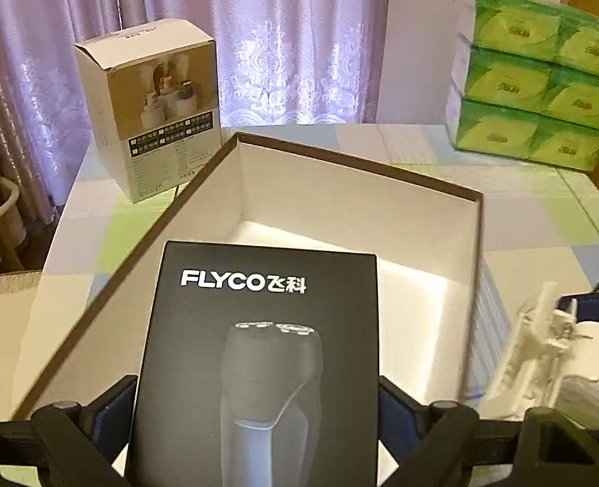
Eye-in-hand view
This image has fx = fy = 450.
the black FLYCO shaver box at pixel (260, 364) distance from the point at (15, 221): 160.2 cm
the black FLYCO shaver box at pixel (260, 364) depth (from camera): 13.3 cm
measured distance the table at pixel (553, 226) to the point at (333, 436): 55.2 cm
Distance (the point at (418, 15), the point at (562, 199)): 79.1 cm
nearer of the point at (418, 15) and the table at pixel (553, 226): The table at pixel (553, 226)
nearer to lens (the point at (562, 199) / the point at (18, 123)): The point at (562, 199)
